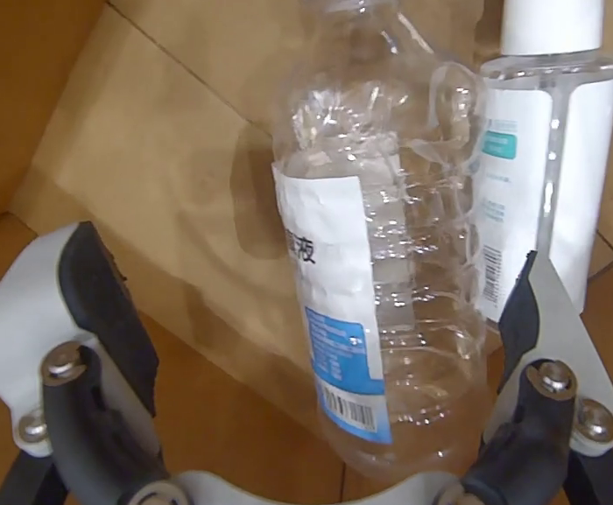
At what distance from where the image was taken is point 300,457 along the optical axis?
22.1 cm

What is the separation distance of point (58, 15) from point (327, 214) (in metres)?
0.119

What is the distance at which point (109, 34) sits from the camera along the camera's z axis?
6.31 inches

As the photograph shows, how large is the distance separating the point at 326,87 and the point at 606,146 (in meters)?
0.086

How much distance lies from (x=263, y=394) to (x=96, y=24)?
0.629 ft

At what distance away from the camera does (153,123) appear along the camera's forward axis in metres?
0.174

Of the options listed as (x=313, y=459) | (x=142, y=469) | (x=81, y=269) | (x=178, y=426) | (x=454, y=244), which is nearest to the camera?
(x=142, y=469)

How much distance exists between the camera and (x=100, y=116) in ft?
0.580

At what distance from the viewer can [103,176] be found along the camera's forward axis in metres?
0.189

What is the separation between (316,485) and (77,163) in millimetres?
194

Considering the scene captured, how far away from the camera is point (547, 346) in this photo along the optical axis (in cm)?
9.0

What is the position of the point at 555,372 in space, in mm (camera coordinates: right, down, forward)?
(48, 23, 80)

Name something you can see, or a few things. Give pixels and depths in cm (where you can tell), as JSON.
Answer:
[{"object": "white spray bottle", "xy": [552, 120], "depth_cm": 11.3}, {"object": "clear plastic bottle", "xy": [371, 222]}]

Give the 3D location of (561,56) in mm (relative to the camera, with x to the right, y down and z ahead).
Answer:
(71, -54, 110)

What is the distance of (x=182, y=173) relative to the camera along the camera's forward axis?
0.600ft

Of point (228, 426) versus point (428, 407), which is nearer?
point (428, 407)

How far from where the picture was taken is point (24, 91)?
15.3cm

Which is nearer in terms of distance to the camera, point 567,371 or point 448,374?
point 567,371
